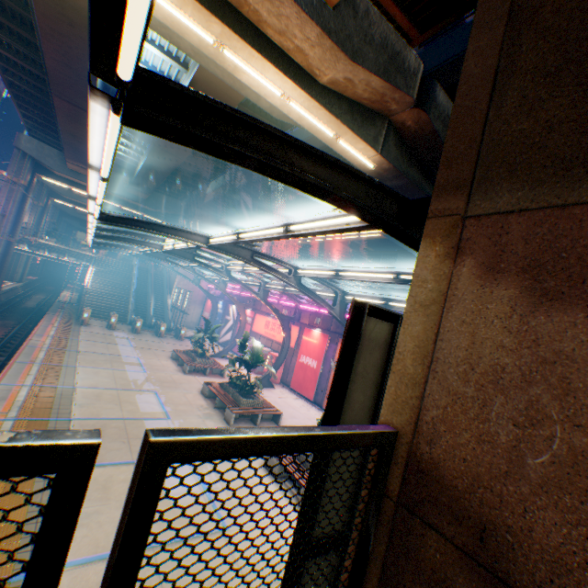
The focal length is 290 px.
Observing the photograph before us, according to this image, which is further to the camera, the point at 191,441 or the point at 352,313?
the point at 352,313

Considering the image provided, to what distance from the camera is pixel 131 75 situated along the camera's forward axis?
176 centimetres

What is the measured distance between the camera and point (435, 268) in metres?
1.61

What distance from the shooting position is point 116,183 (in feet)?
107

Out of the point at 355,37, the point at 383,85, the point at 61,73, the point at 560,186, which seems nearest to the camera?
the point at 560,186

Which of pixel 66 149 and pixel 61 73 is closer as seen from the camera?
pixel 61 73

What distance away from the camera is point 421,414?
4.85 ft

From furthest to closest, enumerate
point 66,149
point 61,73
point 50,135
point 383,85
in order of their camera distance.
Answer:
1. point 50,135
2. point 66,149
3. point 61,73
4. point 383,85

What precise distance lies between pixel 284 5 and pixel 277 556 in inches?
529

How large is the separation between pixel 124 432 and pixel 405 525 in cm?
1111

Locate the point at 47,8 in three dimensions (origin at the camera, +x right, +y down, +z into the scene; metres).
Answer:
(-9.12, -10.54, 10.87)

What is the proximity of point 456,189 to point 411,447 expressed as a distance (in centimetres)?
140

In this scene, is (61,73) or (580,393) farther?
(61,73)

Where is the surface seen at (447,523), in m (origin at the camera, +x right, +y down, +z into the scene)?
(0.67, 0.99, 1.28)

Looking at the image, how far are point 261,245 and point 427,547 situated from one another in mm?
43648

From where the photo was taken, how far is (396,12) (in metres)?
9.25

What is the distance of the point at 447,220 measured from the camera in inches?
64.0

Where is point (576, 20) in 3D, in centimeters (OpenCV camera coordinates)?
(131, -127, 136)

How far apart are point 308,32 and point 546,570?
11032mm

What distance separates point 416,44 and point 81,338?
24.3 m

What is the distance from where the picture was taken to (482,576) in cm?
114

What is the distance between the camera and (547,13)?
1.48 metres

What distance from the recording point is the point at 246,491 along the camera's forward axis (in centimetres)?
845
